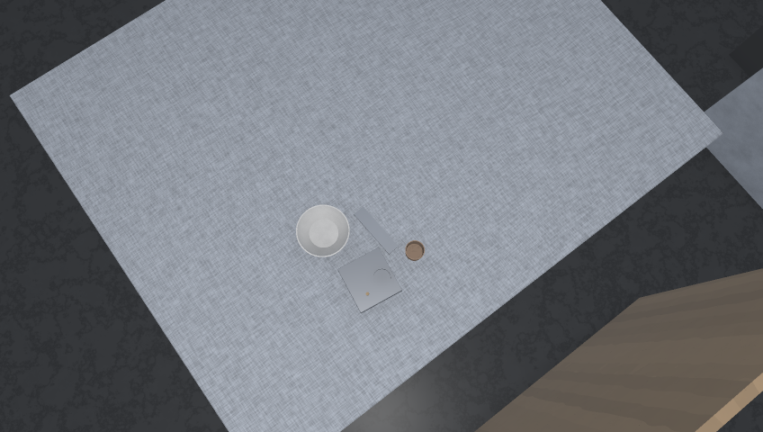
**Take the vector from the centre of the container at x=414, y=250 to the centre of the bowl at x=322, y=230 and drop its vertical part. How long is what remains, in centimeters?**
18 cm

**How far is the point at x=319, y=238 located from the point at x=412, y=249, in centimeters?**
18 cm

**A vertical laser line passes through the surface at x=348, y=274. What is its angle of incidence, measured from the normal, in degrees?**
0°

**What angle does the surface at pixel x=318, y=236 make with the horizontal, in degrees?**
0°

